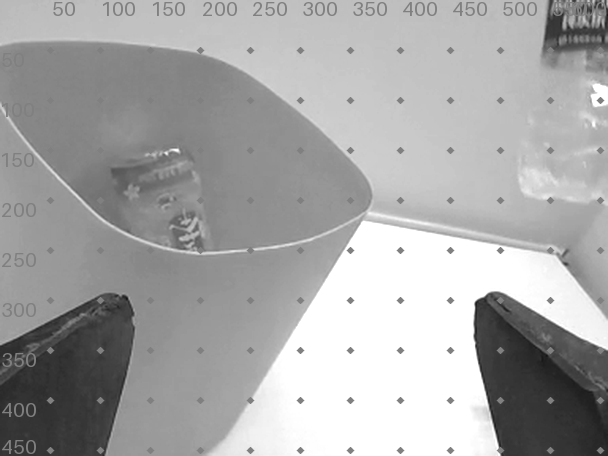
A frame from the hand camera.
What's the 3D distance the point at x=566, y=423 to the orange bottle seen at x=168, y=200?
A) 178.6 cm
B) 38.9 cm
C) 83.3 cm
B)
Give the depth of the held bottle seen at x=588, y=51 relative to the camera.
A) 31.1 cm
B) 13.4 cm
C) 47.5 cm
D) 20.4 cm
A)
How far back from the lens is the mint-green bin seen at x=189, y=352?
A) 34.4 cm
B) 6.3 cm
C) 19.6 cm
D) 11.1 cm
A)
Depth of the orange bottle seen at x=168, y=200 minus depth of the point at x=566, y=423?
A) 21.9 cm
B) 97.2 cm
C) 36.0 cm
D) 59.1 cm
C)
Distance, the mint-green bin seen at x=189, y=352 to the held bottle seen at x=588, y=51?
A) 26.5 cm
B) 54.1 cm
A)
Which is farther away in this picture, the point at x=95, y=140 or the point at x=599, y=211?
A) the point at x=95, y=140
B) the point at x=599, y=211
B)
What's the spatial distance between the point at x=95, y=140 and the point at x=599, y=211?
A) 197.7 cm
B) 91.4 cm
B)
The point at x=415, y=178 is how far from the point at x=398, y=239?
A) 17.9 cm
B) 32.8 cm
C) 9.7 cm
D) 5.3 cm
C)
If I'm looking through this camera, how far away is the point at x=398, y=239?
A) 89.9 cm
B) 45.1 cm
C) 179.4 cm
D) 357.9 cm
A)
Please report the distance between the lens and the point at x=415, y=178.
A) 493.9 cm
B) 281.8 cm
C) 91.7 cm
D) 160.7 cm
C)
